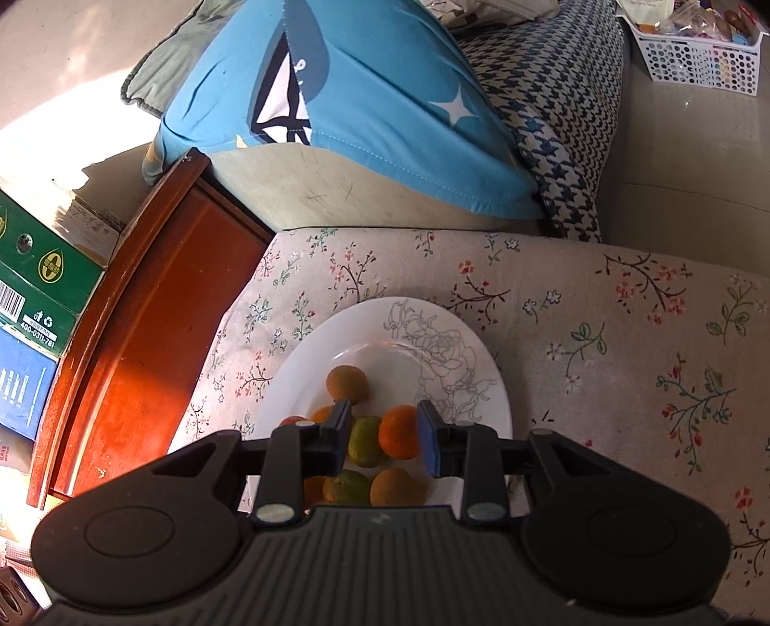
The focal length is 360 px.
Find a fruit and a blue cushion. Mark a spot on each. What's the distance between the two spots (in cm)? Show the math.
Fruit: at (397, 437), depth ≈ 18.0 cm
Blue cushion: at (370, 81), depth ≈ 15.9 cm
Offset in the image plane ≈ 18.8 cm
Depth offset = 18.0 - 15.9 = 2.1 cm
Distance = √(offset in the image plane² + depth offset²) = √(18.8² + 2.1²) = 18.9 cm
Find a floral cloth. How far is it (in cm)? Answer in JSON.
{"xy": [640, 355], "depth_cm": 14.5}
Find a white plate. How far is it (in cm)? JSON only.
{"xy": [415, 353], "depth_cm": 22.3}
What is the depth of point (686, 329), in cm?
13.2
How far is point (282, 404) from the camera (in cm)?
27.3
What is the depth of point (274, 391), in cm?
28.0
